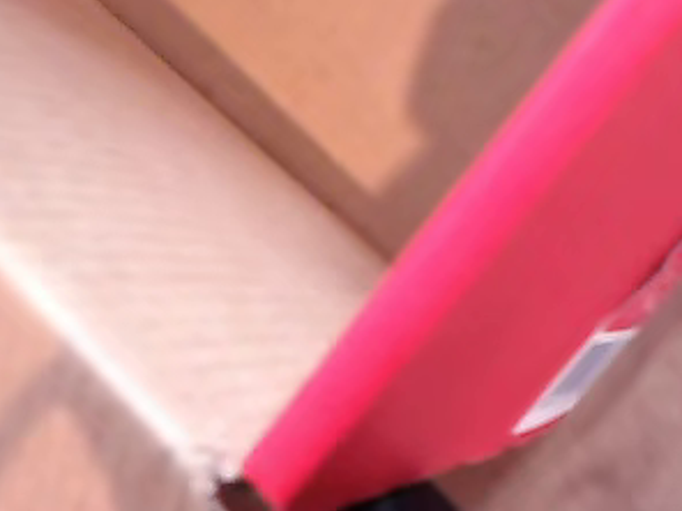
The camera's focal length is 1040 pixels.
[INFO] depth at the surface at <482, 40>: 206 mm
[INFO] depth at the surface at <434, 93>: 210 mm
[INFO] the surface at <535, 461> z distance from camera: 197 mm
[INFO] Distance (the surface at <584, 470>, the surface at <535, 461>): 9 mm
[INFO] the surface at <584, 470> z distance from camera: 193 mm
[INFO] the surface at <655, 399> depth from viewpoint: 189 mm
